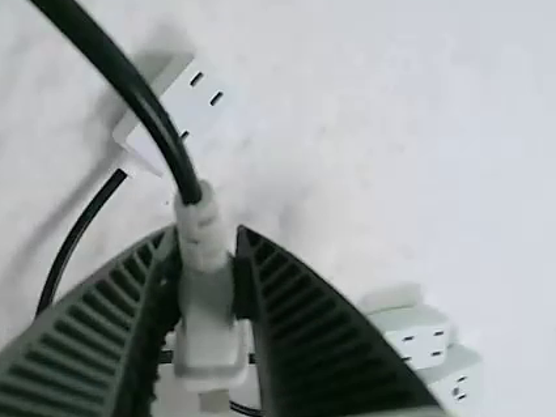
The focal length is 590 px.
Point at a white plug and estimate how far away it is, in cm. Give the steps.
Location: (419, 332)
Opposite edges: (399, 308), (444, 361)
Size in pixels = √((444 - 399)² + (361 - 308)²) = 70 px
Actual size ≈ 3.9 cm
Depth = focal length · actual size / size in pixels = 590 · 3.9 / 70 = 32.9 cm
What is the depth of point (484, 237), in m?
0.373
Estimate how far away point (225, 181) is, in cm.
28.6
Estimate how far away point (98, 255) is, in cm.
26.0
